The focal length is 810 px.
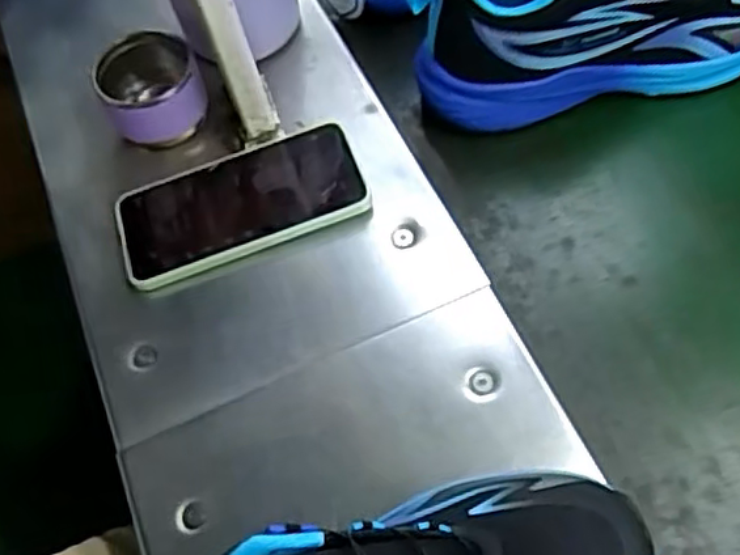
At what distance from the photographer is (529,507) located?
0.367 m

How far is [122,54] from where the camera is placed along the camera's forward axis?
0.565m

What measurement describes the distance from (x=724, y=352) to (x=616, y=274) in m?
0.077

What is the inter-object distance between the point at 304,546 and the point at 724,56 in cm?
43.3

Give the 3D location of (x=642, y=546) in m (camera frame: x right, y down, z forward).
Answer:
(0.121, 0.120, 0.360)

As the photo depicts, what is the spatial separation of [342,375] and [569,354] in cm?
13.5

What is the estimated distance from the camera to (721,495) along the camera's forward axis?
42.7cm

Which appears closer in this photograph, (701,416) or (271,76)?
(701,416)

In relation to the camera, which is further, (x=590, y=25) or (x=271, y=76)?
(x=271, y=76)

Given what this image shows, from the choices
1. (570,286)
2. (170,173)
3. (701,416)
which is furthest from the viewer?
(170,173)

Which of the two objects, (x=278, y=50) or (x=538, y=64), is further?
(x=278, y=50)

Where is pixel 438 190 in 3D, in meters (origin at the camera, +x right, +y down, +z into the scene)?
(0.047, -0.060, 0.554)

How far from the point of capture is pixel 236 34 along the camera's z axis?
48.3cm

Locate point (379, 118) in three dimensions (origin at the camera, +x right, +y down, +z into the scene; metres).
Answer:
(0.006, -0.112, 0.569)

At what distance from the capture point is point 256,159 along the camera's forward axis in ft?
1.783

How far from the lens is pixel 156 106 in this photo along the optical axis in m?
0.529

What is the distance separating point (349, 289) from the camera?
0.493m

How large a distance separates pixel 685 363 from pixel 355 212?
0.217m

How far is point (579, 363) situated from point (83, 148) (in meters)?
0.381

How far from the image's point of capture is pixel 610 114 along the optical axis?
22.36 inches

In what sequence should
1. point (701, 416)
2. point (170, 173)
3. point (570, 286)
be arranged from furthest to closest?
point (170, 173), point (570, 286), point (701, 416)

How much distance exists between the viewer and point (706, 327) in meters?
0.476

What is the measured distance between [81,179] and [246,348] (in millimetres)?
190
